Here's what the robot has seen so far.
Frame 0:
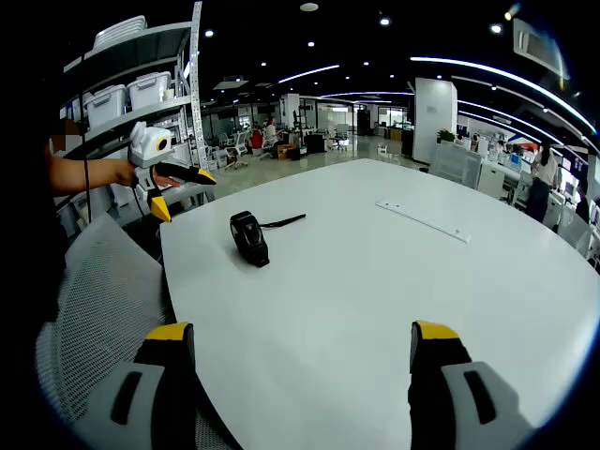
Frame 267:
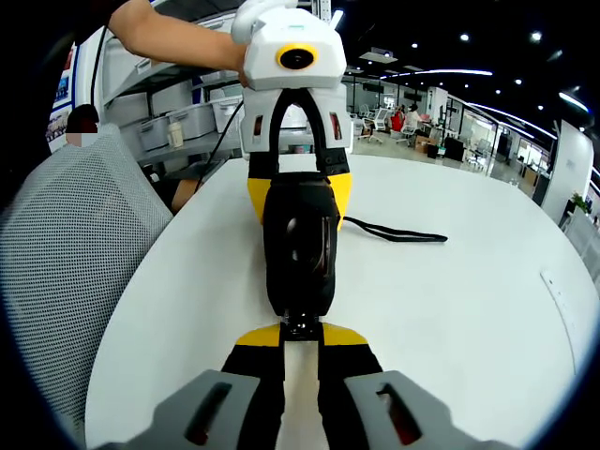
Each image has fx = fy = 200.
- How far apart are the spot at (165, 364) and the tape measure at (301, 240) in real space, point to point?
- 140 mm
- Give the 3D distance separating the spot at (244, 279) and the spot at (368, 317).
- 109 mm
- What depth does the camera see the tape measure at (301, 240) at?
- 110 mm
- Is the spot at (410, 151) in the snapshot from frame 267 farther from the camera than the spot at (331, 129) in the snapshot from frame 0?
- no
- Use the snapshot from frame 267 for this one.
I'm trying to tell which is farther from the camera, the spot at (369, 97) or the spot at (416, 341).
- the spot at (369, 97)
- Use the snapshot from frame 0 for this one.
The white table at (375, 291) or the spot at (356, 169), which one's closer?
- the white table at (375, 291)
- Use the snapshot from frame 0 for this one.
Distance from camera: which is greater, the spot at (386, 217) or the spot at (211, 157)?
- the spot at (211, 157)
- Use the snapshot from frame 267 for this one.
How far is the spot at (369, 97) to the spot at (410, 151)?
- 2333 mm
